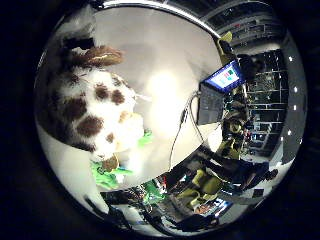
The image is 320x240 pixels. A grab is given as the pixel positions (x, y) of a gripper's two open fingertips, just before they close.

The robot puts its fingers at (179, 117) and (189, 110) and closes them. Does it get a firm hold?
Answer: Yes

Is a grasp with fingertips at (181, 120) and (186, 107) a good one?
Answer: No

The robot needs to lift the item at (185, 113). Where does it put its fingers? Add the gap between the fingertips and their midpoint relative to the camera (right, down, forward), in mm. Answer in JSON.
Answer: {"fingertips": [[177, 121], [188, 117]], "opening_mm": 67, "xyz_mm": [63, 93, 351]}

